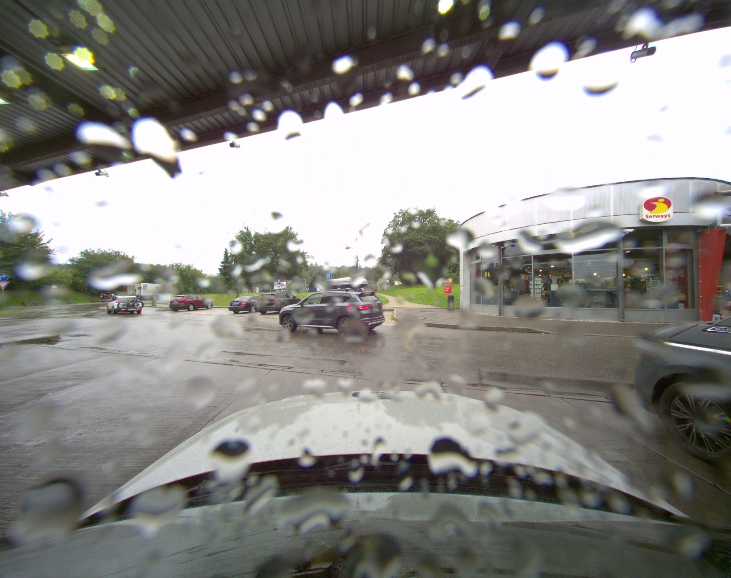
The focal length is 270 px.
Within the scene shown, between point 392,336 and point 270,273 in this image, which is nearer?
point 392,336

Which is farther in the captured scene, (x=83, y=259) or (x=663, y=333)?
(x=83, y=259)

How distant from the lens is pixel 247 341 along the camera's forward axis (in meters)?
8.52

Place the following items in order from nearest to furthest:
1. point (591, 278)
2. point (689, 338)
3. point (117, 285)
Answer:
point (689, 338) → point (591, 278) → point (117, 285)

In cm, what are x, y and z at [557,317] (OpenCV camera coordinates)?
(815, 132, 1195)

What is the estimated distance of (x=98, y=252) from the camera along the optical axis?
6276 centimetres

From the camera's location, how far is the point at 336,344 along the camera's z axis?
7748 millimetres

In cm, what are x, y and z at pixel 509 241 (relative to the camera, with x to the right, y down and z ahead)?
(687, -224, 1356)

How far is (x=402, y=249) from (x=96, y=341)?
4308 cm

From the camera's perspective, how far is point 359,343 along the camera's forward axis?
7.94m

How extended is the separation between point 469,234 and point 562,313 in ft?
20.5

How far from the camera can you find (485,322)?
10.9 m

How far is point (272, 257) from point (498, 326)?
49.0 meters

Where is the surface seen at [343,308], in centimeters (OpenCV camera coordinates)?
(-94, 71, 939)

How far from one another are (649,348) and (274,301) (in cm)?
1960

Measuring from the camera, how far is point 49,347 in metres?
7.74

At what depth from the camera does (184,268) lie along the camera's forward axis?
70.4 m

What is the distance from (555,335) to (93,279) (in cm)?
7628

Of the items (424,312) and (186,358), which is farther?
(424,312)

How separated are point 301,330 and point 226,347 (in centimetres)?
303

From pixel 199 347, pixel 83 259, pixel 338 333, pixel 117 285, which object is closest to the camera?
pixel 199 347

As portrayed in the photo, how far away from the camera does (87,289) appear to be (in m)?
53.5

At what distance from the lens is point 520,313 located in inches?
516
